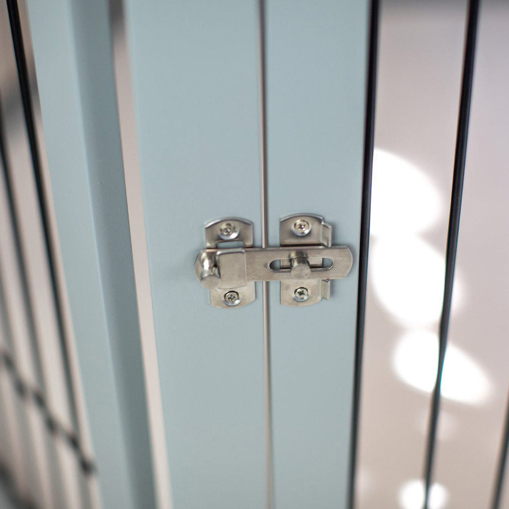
The latch knob seen at 209,271, the metal door latch seen at 271,264: bigger?
=> The metal door latch.
What's the distance from my viewpoint to the metal door latch seen at 271,264?
=> Roughly 34.2 centimetres.
Based on this photo, what's the distance between the latch knob seen at 209,271 and the metal door latch seen at 271,264?
=> Roughly 3.1 centimetres.
